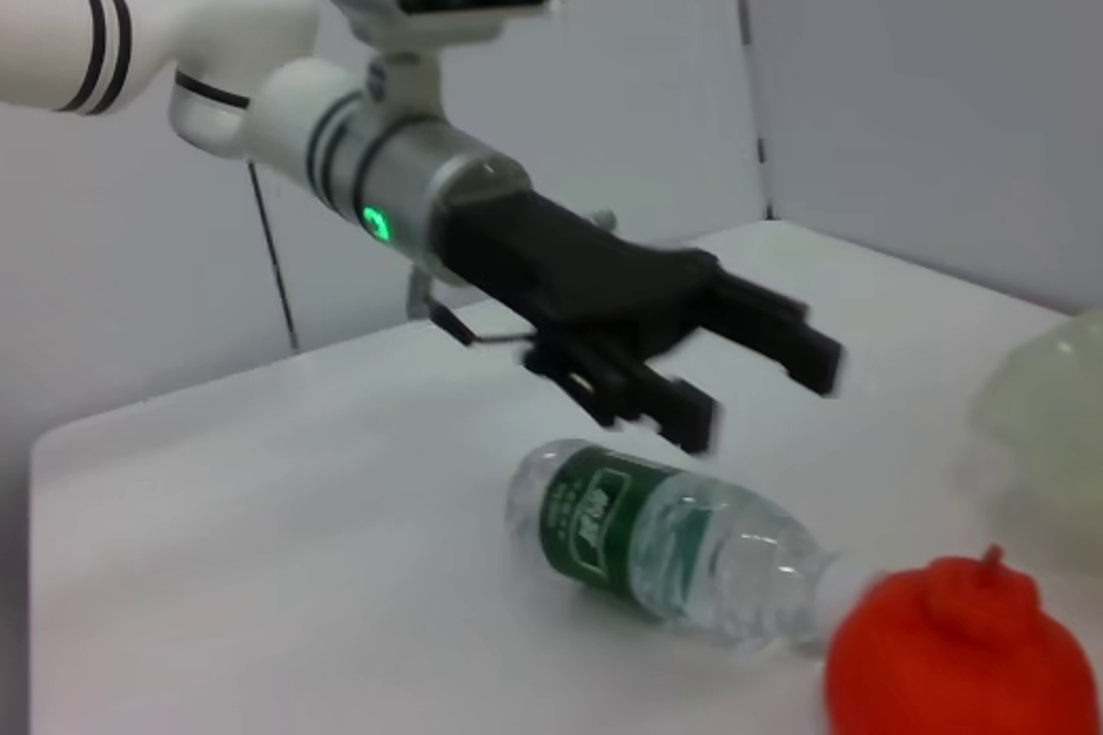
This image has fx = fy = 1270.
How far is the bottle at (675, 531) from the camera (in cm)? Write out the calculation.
Actual size ≈ 6.1 cm
Edges: (650, 620), (693, 473)
Apparent size = √((693 - 650)² + (620 - 473)²) = 153 px
Depth = focal length · actual size / apparent size = 1270 · 6.1 / 153 = 50.6 cm
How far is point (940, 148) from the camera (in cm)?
84.3
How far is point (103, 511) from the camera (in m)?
0.742
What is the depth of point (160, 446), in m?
0.819
